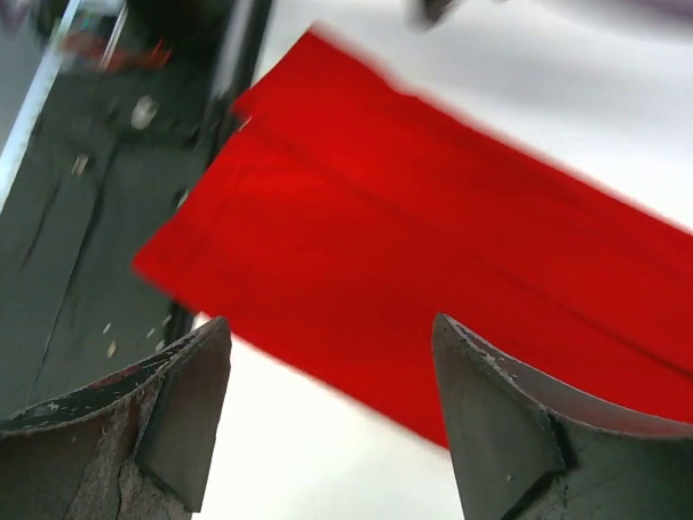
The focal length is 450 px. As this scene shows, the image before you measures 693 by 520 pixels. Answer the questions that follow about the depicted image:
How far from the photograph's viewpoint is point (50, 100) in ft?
0.991

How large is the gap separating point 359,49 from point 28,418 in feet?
1.124

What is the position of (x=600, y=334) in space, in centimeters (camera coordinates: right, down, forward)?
(16.3, 4.8, 28.5)

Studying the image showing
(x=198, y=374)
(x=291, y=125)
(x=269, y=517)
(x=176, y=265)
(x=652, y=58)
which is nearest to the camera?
(x=198, y=374)

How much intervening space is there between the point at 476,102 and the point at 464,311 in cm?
16.6

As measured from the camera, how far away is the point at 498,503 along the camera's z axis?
94mm

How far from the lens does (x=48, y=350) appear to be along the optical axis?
248mm

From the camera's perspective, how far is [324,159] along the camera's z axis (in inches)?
12.21

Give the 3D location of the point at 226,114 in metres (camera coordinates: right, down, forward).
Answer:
(-0.084, -0.102, 0.316)

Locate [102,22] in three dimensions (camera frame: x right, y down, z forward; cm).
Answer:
(-18.1, -17.7, 33.1)

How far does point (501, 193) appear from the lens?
0.316m

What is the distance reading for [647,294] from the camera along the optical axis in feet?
0.981

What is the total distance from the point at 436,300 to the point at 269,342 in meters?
0.107

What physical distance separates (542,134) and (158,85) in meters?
0.283

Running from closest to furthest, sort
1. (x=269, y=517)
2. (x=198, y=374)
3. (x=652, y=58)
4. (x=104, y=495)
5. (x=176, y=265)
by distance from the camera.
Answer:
(x=104, y=495)
(x=198, y=374)
(x=269, y=517)
(x=176, y=265)
(x=652, y=58)

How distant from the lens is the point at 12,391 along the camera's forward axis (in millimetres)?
238

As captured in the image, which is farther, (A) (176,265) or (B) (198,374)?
(A) (176,265)

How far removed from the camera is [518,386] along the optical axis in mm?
90

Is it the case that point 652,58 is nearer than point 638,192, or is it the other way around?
point 638,192

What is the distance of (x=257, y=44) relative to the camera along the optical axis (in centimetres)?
34.3

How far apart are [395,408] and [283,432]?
0.065 meters

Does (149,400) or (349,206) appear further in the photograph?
(349,206)

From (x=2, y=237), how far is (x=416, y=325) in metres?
0.257
